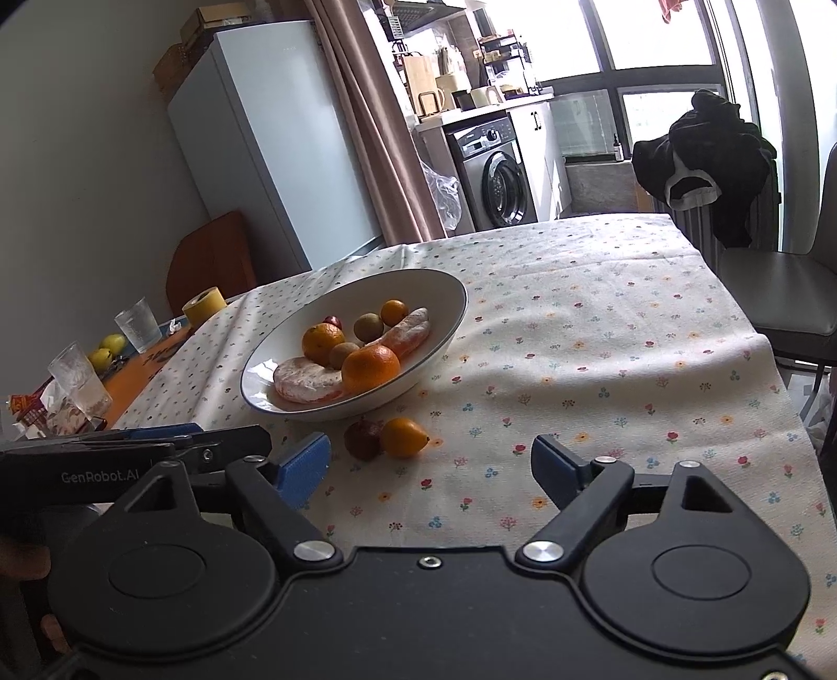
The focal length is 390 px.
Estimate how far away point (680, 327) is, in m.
0.245
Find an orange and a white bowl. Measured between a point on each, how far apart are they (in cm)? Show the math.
Orange: at (370, 366), depth ≈ 26.1 cm
White bowl: at (431, 289), depth ≈ 35.4 cm
Difference across the image ≈ 7.8 cm
Depth difference = 35.4 − 26.1 = 9.3 cm
Straight-line distance = √(difference across the image² + depth difference²) = √(7.8² + 9.3²) = 12.1 cm
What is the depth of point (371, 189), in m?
1.236
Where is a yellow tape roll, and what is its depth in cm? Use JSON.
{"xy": [204, 305], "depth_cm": 60.0}
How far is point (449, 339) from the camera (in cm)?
26.1
